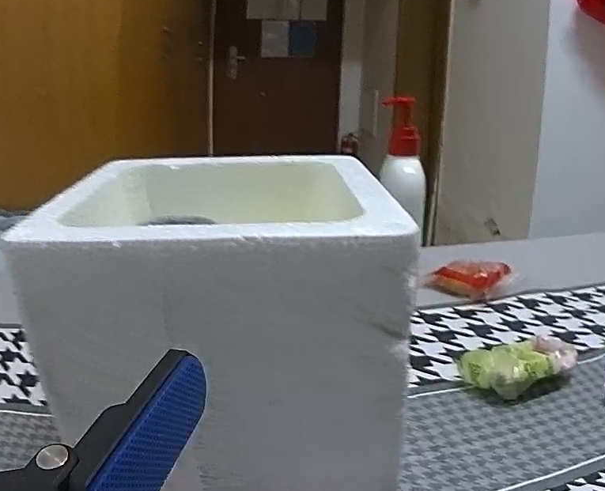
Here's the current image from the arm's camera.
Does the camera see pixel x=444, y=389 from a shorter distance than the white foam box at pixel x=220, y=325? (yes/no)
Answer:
no
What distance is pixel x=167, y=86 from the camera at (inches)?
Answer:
Estimated at 79.5 inches.
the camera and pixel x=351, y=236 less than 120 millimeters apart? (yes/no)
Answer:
no
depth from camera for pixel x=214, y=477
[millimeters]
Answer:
Around 225 millimeters.
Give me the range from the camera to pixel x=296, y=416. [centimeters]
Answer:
Pixel x=296, y=416 sits about 21.4 centimeters away.
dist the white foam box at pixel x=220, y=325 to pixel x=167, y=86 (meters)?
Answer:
Approximately 2.045 meters.
